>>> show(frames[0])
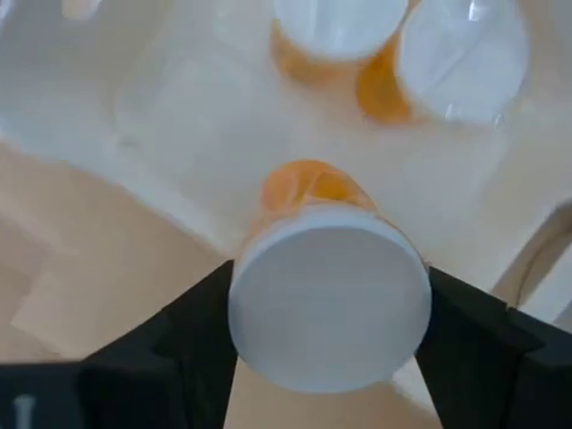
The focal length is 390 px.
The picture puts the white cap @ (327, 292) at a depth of 0.084 meters.
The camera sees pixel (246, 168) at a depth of 0.197 meters.
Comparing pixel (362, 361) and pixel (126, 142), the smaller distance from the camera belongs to pixel (362, 361).
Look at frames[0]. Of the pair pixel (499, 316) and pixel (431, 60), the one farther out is pixel (431, 60).
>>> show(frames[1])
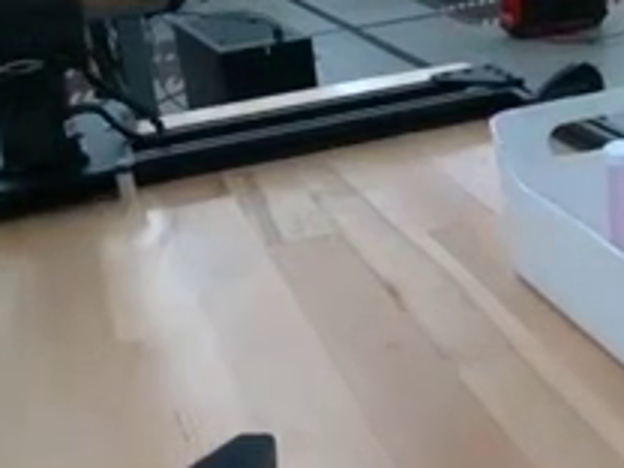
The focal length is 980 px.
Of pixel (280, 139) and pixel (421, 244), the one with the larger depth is pixel (280, 139).
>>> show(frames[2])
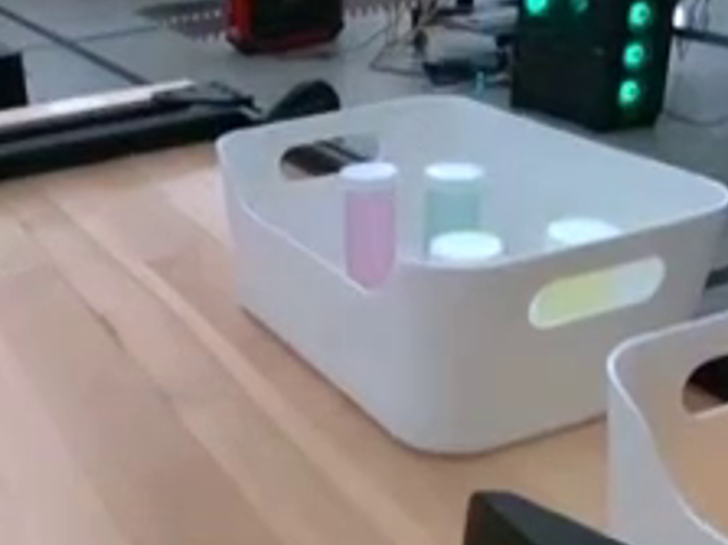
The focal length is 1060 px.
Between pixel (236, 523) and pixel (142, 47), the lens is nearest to pixel (236, 523).
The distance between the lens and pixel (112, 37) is 3.494 meters.
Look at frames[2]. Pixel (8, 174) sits 0.724 meters from the camera.
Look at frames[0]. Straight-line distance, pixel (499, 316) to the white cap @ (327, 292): 0.033 meters.
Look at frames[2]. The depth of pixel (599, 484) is 0.401 meters.
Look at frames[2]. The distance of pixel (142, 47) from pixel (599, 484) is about 3.203 meters.
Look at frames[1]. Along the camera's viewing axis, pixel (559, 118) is 0.519 meters out.
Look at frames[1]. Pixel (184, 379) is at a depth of 0.467 meters.
